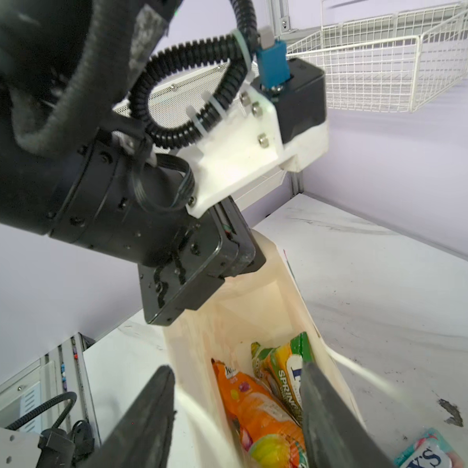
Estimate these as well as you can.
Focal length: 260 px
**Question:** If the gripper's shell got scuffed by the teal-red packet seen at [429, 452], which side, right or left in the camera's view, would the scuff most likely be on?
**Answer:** Right.

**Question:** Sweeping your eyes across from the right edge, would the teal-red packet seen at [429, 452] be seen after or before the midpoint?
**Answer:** Before.

